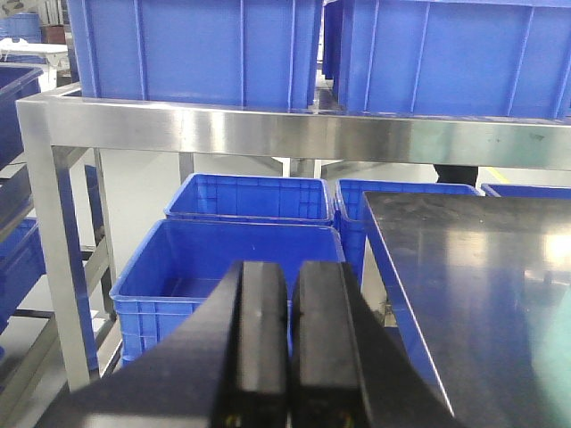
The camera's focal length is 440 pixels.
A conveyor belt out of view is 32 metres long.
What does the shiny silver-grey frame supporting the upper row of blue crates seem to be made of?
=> Metal, likely steel
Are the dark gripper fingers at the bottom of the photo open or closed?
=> Closed, or nearly so
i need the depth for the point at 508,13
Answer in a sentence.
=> Looking through the camera, the point at 508,13 is about 58.1 centimeters away.
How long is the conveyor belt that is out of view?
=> 32 metres
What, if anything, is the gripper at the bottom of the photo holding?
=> The gripper does not appear to be holding anything.
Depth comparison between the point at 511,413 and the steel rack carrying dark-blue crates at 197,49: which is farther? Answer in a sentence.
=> Measured from the camera, the farther of the point at 511,413 and the steel rack carrying dark-blue crates at 197,49 is the steel rack carrying dark-blue crates at 197,49.
